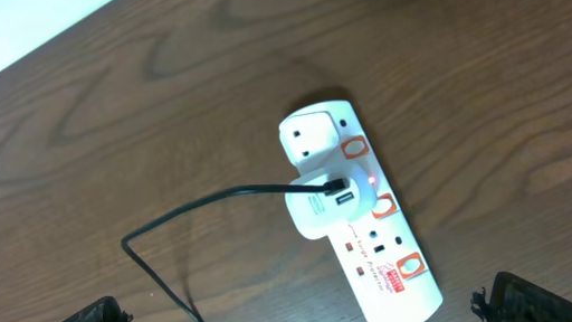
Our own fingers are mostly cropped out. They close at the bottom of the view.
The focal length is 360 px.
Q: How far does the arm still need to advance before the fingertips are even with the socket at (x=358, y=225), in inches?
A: approximately 7.6 in
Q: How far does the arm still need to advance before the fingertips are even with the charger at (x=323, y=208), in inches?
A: approximately 6.9 in
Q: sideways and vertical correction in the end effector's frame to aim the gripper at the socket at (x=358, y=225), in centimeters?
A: right by 5.4 cm, down by 8.9 cm
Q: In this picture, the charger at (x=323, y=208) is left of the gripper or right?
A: right
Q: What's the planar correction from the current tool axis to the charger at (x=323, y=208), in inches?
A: right by 0.9 in, down by 2.5 in
